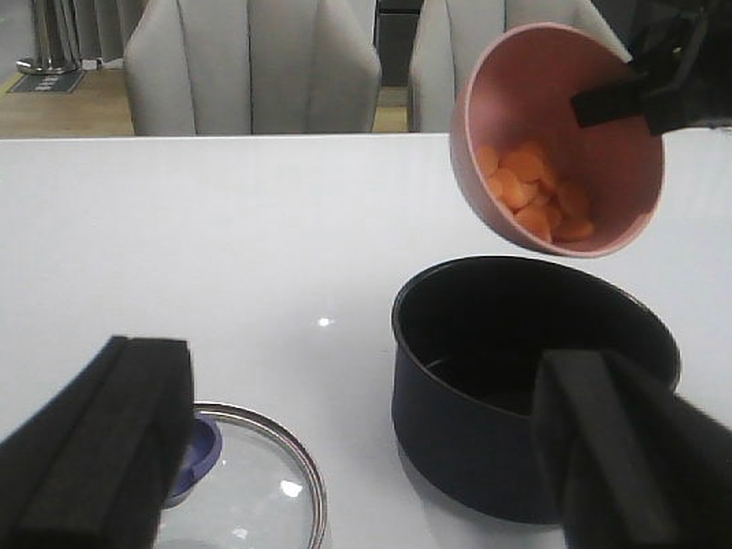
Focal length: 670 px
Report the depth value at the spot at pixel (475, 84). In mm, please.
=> 375
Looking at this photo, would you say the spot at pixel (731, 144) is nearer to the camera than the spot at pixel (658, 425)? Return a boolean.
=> false
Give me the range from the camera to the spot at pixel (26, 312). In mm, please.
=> 545
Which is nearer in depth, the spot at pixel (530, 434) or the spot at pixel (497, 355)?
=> spot at pixel (530, 434)
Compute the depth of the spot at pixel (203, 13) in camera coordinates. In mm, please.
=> 1242
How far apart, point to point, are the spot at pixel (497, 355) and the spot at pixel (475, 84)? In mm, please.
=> 219
